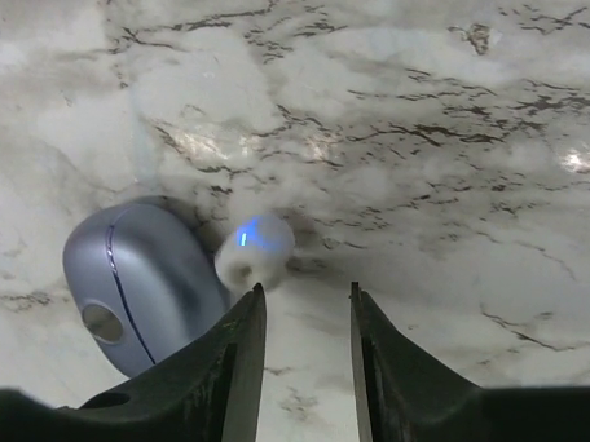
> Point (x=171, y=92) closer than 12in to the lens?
yes
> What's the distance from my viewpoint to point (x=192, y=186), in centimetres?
16.1cm
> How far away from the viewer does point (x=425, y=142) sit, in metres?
0.132m
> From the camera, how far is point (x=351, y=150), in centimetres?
14.0cm
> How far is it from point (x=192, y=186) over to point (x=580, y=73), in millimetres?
111mm
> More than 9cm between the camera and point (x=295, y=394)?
yes
